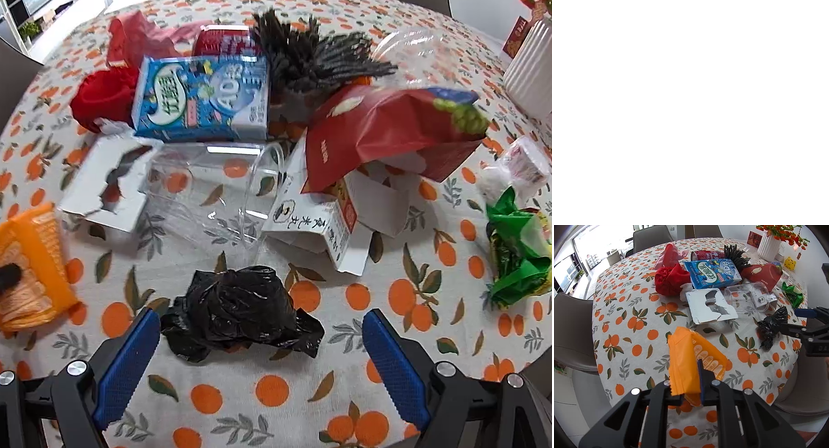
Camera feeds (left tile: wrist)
| the surface at 320,412 depth estimate | 14 cm |
| the surface at 453,305 depth estimate | 18 cm |
| the blue milk carton seen at 202,101 depth estimate | 20 cm |
| the table seen at 276,404 depth estimate | 15 cm |
| the surface at 415,93 depth estimate | 14 cm |
| the crumpled black plastic bag seen at 244,313 depth estimate | 12 cm |
| further back: the surface at 199,325 or the surface at 304,61 | the surface at 304,61 |
| the surface at 264,71 range from camera | 19 cm |
